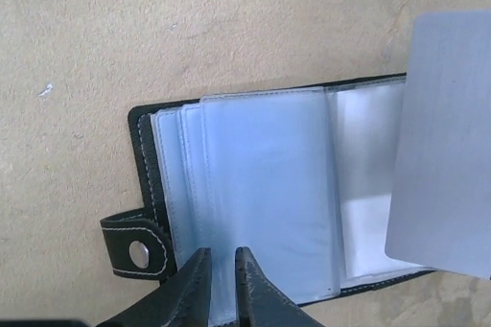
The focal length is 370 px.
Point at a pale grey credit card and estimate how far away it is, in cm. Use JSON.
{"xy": [465, 143], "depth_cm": 11.8}
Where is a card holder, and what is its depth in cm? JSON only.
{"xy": [247, 198], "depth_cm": 15.9}
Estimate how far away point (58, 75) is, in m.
0.143
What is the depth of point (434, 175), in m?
0.126
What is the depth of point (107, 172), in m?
0.152
